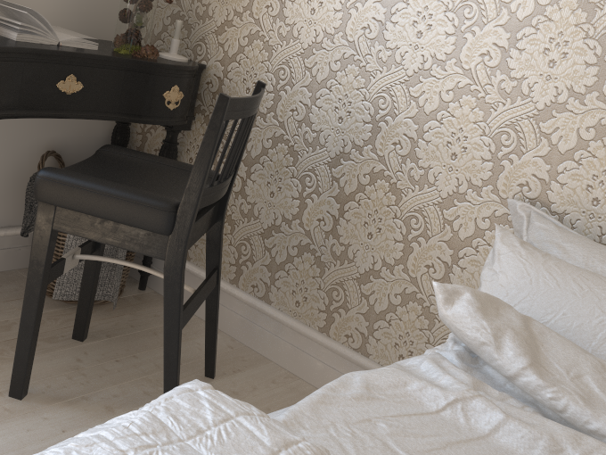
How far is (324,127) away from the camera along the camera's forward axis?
2318mm

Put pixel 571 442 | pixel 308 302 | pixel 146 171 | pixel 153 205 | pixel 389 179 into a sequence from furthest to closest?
1. pixel 308 302
2. pixel 389 179
3. pixel 146 171
4. pixel 153 205
5. pixel 571 442

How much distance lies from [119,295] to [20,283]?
1.08ft

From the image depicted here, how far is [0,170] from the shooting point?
2516mm

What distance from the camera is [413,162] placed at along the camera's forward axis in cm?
215

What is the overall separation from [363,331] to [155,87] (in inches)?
37.3

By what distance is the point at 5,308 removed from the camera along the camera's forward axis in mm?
2404

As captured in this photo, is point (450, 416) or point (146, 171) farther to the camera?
point (146, 171)

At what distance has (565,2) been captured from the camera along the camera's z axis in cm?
187

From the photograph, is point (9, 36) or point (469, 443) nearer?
point (469, 443)

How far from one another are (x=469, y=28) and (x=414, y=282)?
69cm

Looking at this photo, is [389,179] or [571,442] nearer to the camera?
[571,442]

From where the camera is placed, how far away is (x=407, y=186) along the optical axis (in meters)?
2.17

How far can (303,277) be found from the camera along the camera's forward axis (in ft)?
7.92

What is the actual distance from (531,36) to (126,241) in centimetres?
110

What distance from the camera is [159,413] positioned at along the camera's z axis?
103 cm

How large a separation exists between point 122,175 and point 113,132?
860 mm

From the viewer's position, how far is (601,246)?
1.77m

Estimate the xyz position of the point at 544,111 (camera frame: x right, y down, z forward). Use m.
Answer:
(0.59, -0.28, 1.93)

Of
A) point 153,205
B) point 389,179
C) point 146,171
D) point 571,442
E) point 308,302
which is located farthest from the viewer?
point 308,302

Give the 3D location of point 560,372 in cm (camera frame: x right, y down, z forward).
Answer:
(45, 25, 144)

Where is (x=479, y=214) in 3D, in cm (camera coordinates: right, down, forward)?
(45, -4, 206)

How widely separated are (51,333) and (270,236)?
72 centimetres
